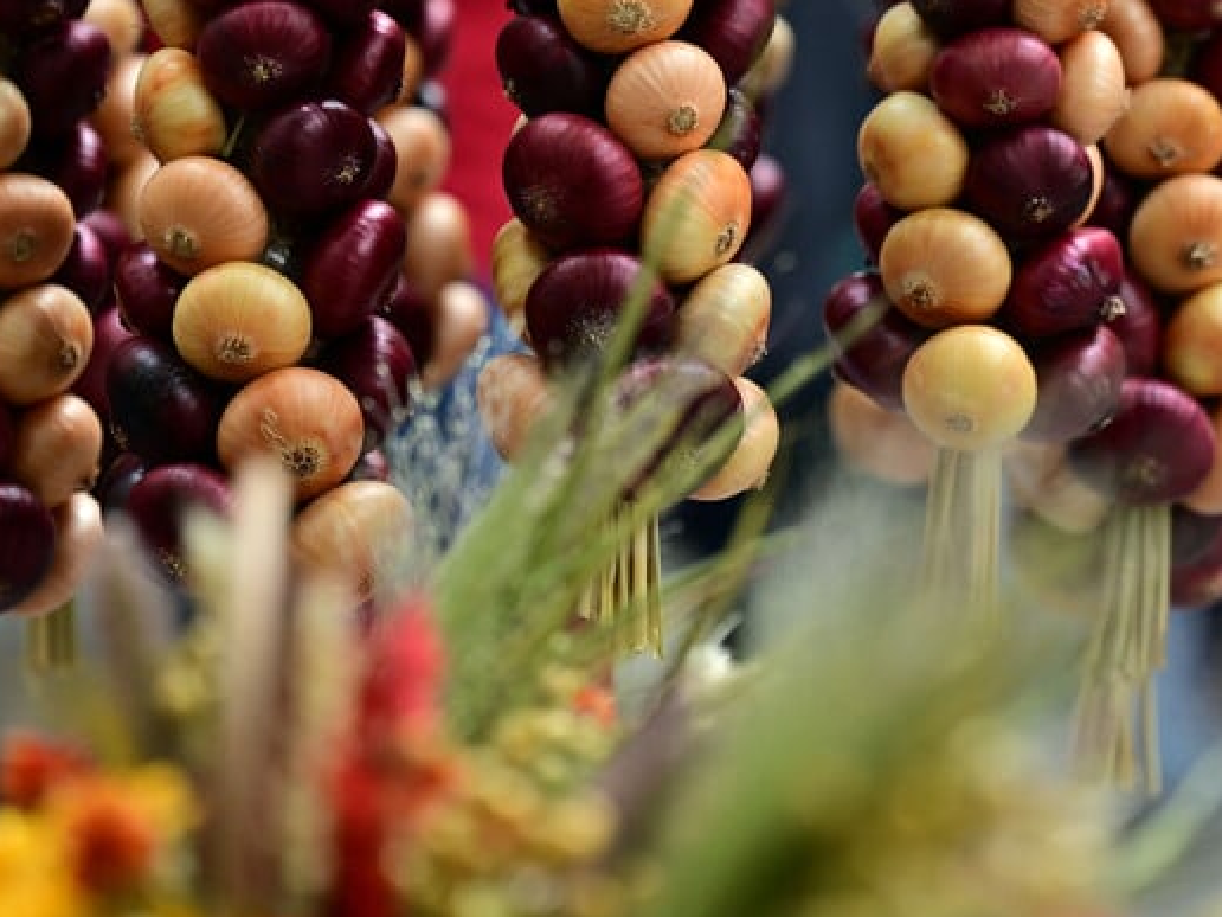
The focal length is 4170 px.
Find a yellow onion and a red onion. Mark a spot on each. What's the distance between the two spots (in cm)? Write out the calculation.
Yellow onion: pixel (969, 387), depth ~ 145.5 cm
Red onion: pixel (1147, 446), depth ~ 151.1 cm
Offset in the image plane ~ 7.1 cm
Depth offset = 151.1 - 145.5 = 5.6 cm
Straight-line distance = sqrt(offset in the image plane**2 + depth offset**2) = sqrt(7.1**2 + 5.6**2) = 9.0 cm
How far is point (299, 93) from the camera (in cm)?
144.2
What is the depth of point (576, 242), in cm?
144.3
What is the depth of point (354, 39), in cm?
145.8
